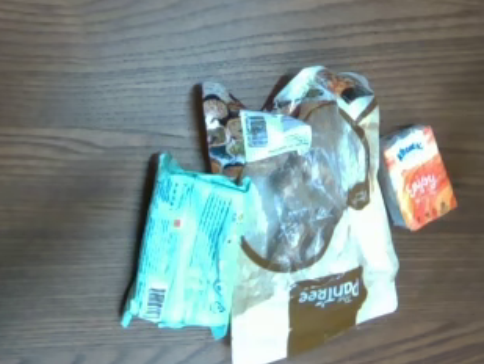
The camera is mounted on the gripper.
Query: Grasp planning: width of the small orange box? Reply in plain English.
Result: Close to 2.1 inches.
Query: What is the Euclidean distance between the small orange box seen at [417, 187] and the soft teal-and-white Kleenex tissue packet seen at [187, 267]? Reply in plain English.
Result: I'd say 7.7 inches.
Query: From end to end, how long is the small orange box? Reply in plain English.
Result: Roughly 3.1 inches.
Query: Can you tell how far the small orange box is from the camera? Reply in plain English.
Result: It's about 16.3 inches away.
